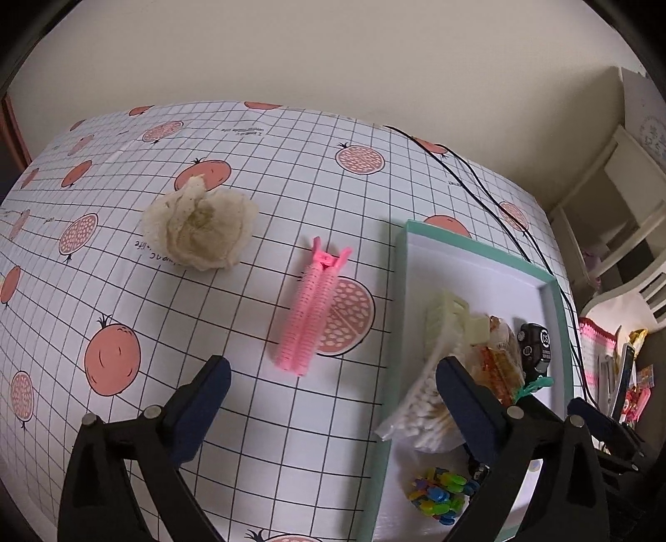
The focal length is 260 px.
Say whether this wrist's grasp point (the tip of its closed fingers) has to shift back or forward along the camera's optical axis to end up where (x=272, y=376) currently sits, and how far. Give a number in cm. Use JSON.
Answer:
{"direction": "forward", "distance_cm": 4.2}

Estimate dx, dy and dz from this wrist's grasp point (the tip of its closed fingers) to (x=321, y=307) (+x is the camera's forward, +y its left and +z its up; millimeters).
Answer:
(49, 7, 20)

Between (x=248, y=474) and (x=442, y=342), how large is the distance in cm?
16.0

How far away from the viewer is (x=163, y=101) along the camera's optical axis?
33.4 cm

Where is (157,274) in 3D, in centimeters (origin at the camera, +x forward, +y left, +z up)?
(19.0, 15.5, 1.1)

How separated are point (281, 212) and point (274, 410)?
17.9 cm

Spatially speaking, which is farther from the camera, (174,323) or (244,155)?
(244,155)

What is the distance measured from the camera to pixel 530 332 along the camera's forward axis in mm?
201

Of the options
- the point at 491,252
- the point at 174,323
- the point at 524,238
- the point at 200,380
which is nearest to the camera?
the point at 200,380

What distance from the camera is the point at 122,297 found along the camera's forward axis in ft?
0.568

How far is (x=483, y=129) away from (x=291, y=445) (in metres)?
0.532

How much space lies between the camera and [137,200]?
221 mm

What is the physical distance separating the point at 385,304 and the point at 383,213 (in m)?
0.106

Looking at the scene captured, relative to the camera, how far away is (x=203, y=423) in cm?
7.6

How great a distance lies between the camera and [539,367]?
0.590ft

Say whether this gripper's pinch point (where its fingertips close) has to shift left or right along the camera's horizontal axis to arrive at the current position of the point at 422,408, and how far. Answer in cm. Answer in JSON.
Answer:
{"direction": "right", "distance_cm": 5.2}

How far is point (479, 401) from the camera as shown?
72 mm

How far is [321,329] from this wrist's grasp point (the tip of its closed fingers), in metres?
0.048

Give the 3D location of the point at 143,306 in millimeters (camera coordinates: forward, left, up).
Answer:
(175, 160, -16)

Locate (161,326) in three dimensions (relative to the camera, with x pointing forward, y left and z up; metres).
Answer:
(0.171, 0.137, -0.032)

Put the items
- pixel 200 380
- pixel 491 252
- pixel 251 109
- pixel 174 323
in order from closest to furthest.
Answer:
pixel 200 380
pixel 174 323
pixel 491 252
pixel 251 109

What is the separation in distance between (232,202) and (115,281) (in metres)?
0.139

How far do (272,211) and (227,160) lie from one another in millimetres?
110

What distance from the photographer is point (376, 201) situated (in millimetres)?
268

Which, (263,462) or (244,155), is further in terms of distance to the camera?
(244,155)

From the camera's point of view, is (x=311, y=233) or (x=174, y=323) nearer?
(x=174, y=323)

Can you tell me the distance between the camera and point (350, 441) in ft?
0.522
